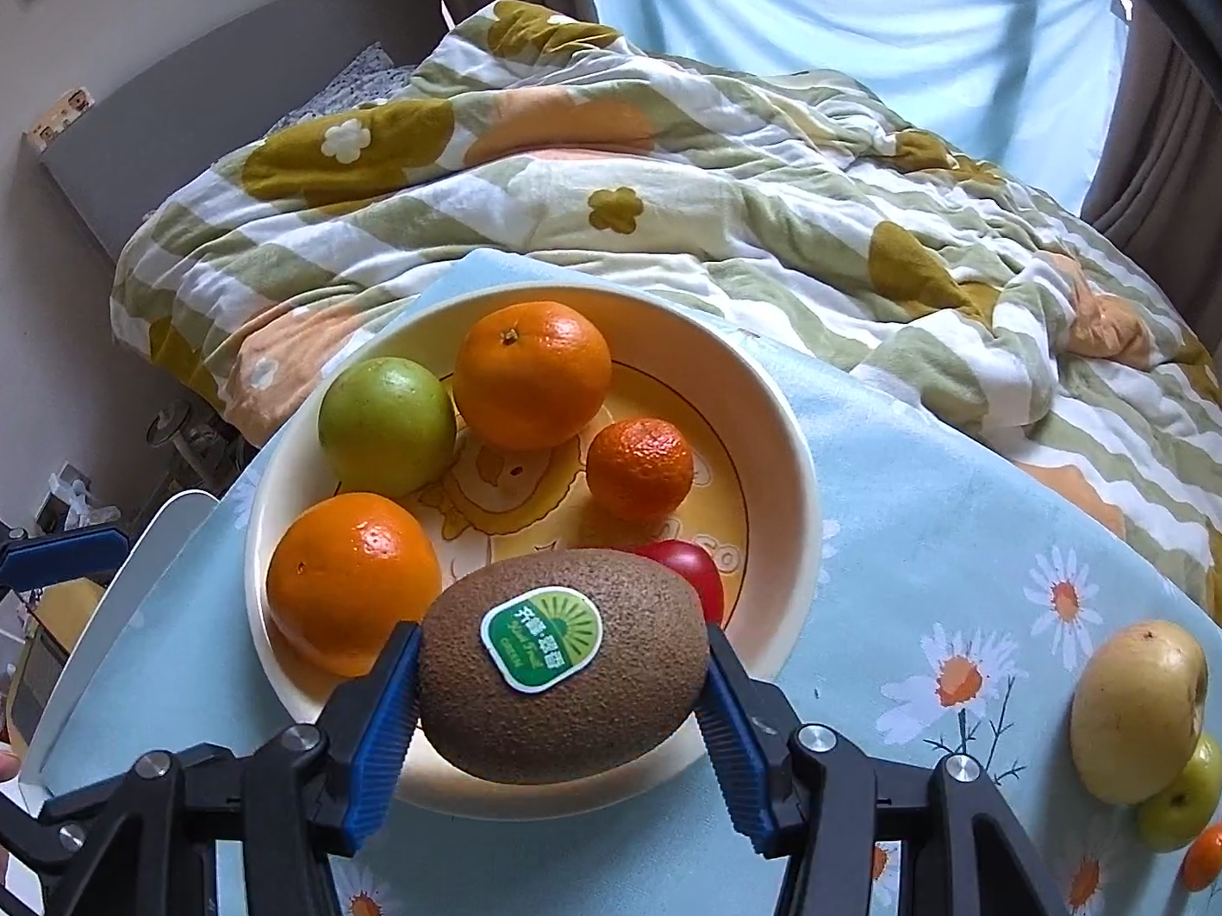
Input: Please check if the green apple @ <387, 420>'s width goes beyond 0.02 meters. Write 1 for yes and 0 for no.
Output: 1
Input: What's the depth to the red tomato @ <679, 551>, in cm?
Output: 15.2 centimeters
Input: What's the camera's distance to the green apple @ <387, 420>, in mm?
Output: 174 millimeters
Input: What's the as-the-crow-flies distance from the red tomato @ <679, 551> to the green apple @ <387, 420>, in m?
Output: 0.105 meters
